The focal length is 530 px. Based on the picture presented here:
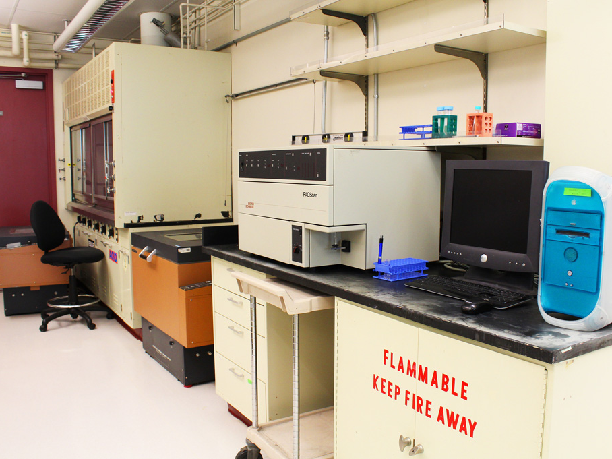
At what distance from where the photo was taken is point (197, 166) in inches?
163

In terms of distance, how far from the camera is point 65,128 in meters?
5.70

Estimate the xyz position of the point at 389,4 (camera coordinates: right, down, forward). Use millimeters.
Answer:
(394, -1064, 2489)

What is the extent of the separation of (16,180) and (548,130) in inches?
215

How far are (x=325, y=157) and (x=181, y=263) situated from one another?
4.97 feet

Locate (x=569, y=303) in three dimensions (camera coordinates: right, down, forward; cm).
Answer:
(66, 18, 130)

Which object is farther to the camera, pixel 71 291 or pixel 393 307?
pixel 71 291

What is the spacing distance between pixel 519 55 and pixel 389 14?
80cm

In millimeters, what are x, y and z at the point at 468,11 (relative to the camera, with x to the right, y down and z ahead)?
(674, -907, 2181)

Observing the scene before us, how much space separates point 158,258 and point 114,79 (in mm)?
1406

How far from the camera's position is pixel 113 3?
3.64m

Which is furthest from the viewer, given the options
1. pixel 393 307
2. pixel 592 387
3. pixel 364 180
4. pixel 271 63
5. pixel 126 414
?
pixel 271 63

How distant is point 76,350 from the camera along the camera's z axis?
150 inches

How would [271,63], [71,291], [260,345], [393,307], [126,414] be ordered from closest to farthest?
[393,307], [260,345], [126,414], [271,63], [71,291]

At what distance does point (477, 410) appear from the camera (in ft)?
4.33

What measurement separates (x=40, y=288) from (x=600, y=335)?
466 cm

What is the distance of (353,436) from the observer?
1797mm

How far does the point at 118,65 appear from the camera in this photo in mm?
3776

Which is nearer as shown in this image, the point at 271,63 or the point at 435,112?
the point at 435,112

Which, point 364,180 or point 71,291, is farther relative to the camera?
point 71,291

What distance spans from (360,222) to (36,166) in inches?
192

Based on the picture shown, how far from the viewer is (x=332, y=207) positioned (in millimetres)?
1892

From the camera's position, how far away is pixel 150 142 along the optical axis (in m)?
3.95
